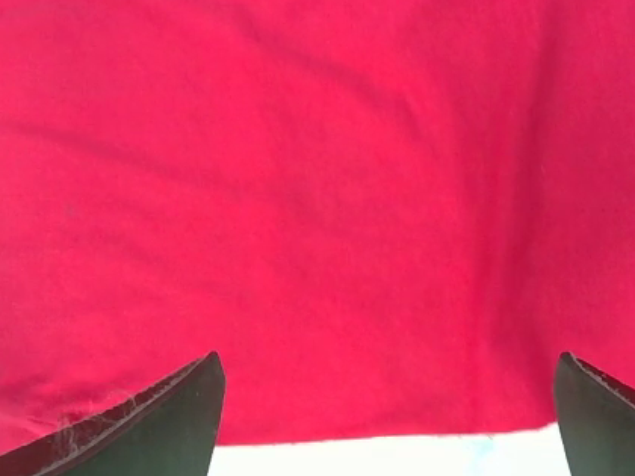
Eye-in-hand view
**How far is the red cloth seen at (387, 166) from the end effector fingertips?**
13.3 centimetres

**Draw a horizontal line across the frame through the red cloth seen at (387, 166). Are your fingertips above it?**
no

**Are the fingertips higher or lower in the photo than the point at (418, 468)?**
higher

